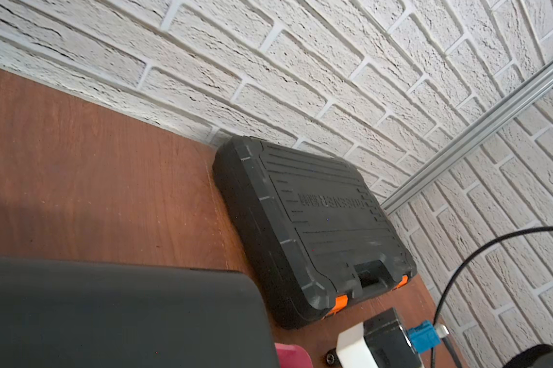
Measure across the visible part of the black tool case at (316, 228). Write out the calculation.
Actual size ~ 25.8 cm
Edges: (282, 146), (349, 304)
Size in the image = sqrt((349 - 282)**2 + (304 - 146)**2) = 172 px
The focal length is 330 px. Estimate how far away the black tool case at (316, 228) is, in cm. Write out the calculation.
Depth = focal length * actual size / size in the image = 330 * 25.8 / 172 = 49.5 cm
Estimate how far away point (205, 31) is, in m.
0.45
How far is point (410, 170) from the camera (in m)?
0.89
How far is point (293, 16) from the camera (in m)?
0.47
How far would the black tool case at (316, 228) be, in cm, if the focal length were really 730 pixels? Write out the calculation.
Depth = focal length * actual size / size in the image = 730 * 25.8 / 172 = 109.5 cm
